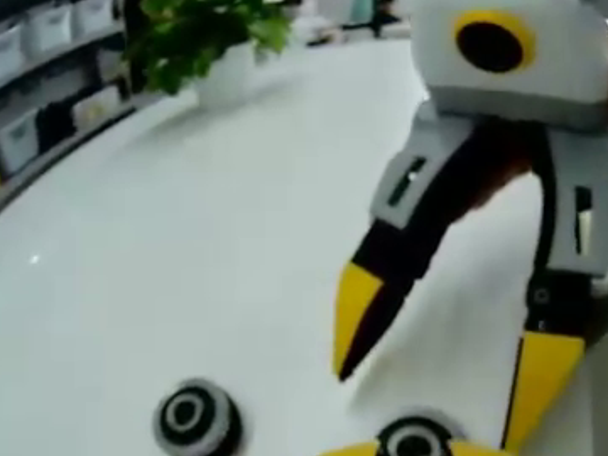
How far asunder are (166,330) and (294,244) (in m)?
0.109

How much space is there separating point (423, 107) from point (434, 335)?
0.114m

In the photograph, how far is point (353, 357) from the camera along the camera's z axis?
14.5 cm

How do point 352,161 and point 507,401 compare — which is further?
point 352,161

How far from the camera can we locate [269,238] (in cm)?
27.5

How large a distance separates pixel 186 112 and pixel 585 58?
0.868m

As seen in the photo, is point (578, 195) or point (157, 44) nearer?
point (578, 195)

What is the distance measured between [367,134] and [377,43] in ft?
4.284

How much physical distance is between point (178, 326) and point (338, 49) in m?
1.430

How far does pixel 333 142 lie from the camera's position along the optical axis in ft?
1.383

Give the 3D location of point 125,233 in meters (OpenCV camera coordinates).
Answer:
(-0.193, 0.000, 0.353)

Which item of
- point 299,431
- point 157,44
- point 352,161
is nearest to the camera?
point 299,431

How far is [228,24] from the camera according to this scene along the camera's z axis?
2.012ft

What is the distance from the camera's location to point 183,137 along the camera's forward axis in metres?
0.613

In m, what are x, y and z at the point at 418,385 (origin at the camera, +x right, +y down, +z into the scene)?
(0.050, 0.072, 0.147)

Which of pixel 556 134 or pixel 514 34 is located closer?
pixel 514 34

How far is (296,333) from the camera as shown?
19.2 cm

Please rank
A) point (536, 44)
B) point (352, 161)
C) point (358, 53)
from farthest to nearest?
point (358, 53)
point (352, 161)
point (536, 44)

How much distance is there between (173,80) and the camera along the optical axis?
687 mm

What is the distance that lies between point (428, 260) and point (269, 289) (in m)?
0.111

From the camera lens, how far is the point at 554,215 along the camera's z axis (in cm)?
10.4

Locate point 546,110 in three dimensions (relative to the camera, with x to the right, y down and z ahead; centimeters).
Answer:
(8.4, -4.7, 10.5)

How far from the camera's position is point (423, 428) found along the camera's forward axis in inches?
4.41
